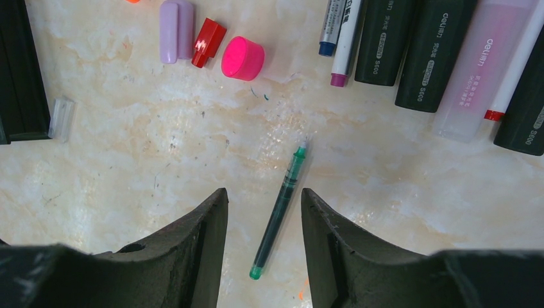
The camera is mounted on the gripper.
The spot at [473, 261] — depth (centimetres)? About 3.4 cm.
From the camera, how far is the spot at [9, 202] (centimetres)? About 31.6 cm.
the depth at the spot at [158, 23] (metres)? About 0.217 m.
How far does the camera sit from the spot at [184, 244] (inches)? About 3.0 in.
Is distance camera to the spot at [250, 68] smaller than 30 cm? Yes.
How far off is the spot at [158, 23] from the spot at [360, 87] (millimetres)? About 162 mm.
